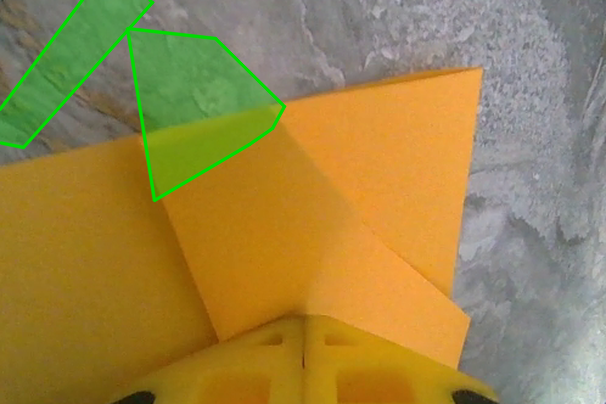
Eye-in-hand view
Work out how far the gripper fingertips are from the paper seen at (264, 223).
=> 0.030 meters in a straight line.
